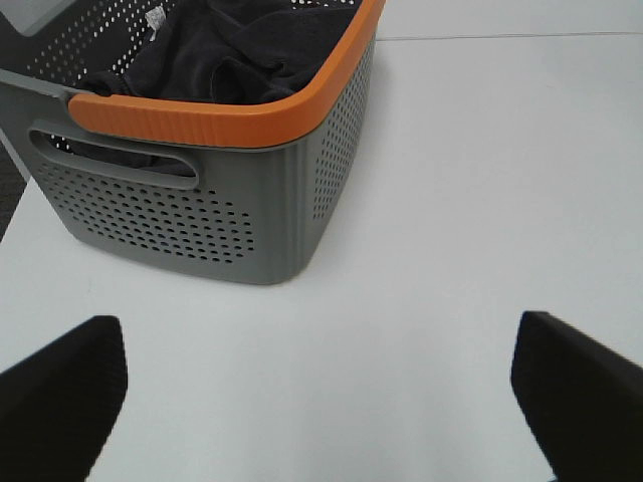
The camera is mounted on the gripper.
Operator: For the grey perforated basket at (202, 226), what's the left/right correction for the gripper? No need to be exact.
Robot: Left by 0.08 metres
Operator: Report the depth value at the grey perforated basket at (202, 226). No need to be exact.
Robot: Approximately 0.36 metres
